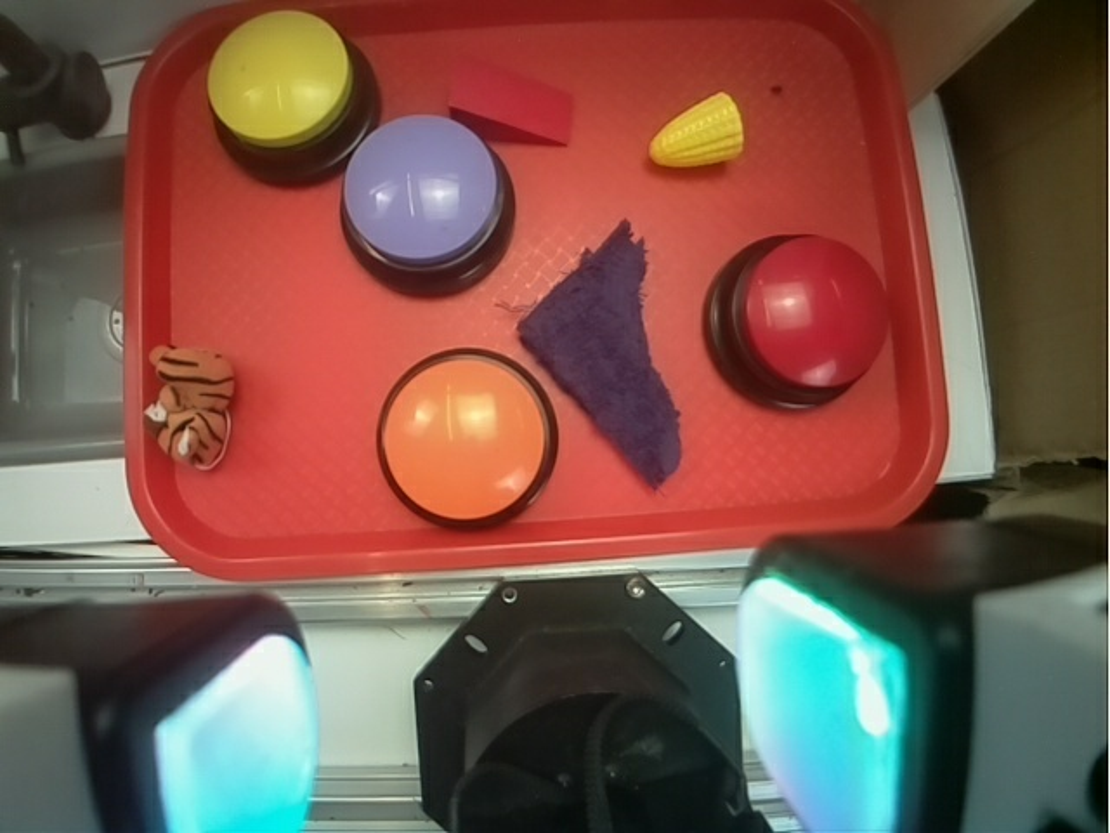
Estimate how far from the lens the red wedge block is.
=> 0.293 meters
I'm curious how long the red wedge block is.
=> 0.064 meters
Estimate depth: the purple cloth.
=> 0.282 meters
I'm wondering how far the purple cloth at (x=607, y=347) is from the red wedge block at (x=512, y=104).
=> 0.138 meters
